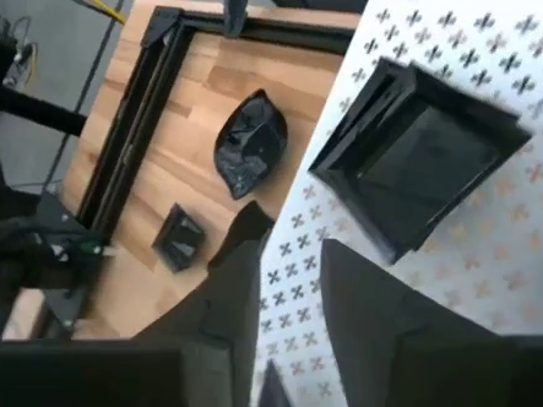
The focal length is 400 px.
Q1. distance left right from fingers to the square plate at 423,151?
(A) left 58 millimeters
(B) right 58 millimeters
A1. B

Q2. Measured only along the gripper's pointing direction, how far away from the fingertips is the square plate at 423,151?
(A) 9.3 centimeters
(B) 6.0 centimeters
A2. B

